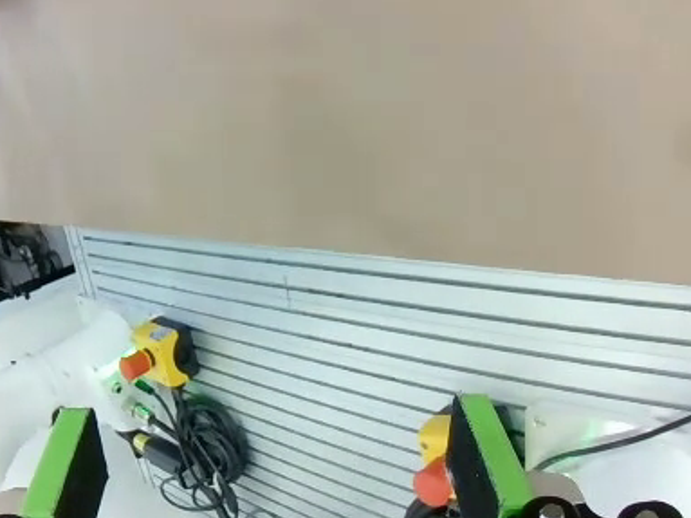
Which one's further back, the point at (x=298, y=159) or the point at (x=661, y=26)? Reply in plain English.

Between the point at (x=298, y=159) and the point at (x=661, y=26), the object deeper in the scene is the point at (x=298, y=159).

Which one's further back, the point at (x=314, y=403) or the point at (x=578, y=157)? Reply in plain English.

Between the point at (x=314, y=403) and the point at (x=578, y=157), the object deeper in the scene is the point at (x=314, y=403).

Which one's further back, the point at (x=262, y=0) or the point at (x=534, y=100)? Reply in plain English.

Between the point at (x=262, y=0) and the point at (x=534, y=100), the object deeper in the scene is the point at (x=262, y=0).

Check whether the distance from the camera to the point at (x=358, y=351) is below 20 inches. Reply YES or NO.

NO.

